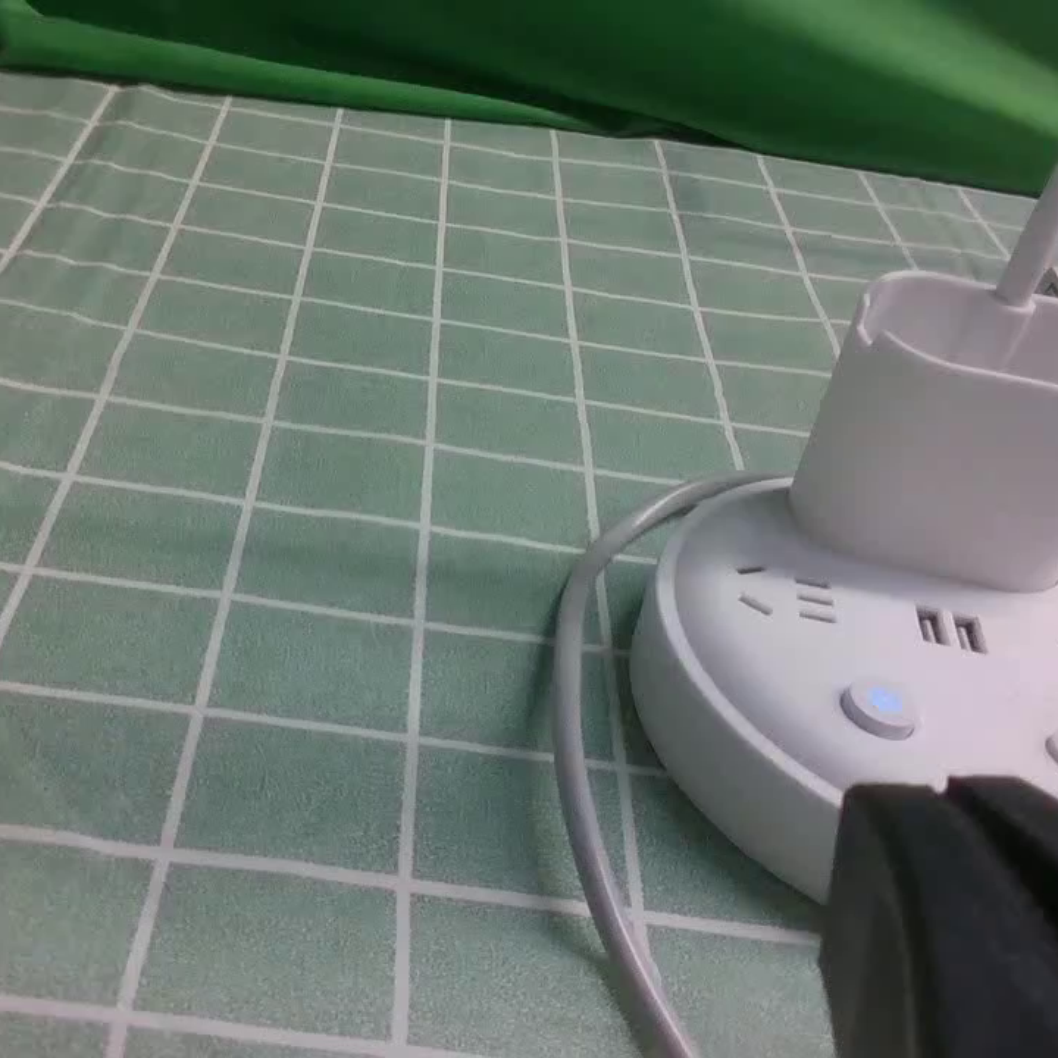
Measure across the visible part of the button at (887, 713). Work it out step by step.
True size ~ 1.5 cm
Endpoints: (844, 692), (912, 726)
Size in the image = sqrt((912 - 844)**2 + (726 - 692)**2) = 76 px
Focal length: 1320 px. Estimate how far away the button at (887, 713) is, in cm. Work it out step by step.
Depth = focal length * true size / size in the image = 1320 * 1.5 / 76 = 26.1 cm
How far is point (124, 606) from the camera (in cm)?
32.6
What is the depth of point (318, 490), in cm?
37.7
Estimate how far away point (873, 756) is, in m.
0.27
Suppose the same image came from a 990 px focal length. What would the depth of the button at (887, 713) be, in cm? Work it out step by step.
Depth = focal length * true size / size in the image = 990 * 1.5 / 76 = 19.5 cm
